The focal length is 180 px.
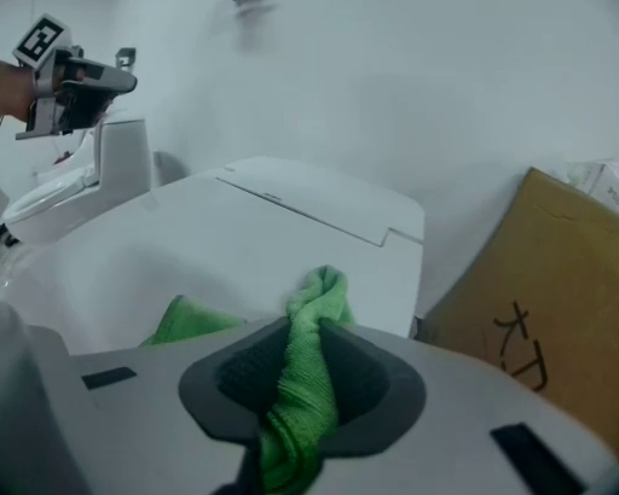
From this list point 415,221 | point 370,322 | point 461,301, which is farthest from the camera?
point 461,301

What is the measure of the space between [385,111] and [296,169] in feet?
0.834

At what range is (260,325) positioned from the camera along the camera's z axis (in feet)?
0.332

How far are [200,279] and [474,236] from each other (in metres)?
0.586

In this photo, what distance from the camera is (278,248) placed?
0.188 m

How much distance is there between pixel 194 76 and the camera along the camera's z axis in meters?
0.481

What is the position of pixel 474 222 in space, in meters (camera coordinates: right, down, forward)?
(0.421, -0.053, 0.375)

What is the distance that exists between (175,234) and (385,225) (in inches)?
10.47

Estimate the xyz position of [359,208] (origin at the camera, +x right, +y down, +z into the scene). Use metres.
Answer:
(0.077, -0.059, 0.270)

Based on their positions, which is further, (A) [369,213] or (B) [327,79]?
(B) [327,79]

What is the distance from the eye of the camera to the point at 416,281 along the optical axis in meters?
0.172

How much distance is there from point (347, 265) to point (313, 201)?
0.129 metres

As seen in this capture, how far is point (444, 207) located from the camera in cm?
39.6

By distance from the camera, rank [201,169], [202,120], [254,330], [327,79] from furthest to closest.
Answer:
[201,169] > [202,120] > [327,79] > [254,330]

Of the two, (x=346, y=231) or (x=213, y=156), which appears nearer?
(x=346, y=231)

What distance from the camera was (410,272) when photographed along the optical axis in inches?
7.13

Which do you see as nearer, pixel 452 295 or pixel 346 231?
pixel 346 231

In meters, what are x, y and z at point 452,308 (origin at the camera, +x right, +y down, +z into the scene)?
(0.418, 0.187, 0.455)

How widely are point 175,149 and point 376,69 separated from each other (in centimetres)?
97.7

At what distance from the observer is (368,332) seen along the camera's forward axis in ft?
0.307

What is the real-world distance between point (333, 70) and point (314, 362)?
1.818ft

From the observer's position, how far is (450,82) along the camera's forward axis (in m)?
0.243

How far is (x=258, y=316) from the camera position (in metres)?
0.134
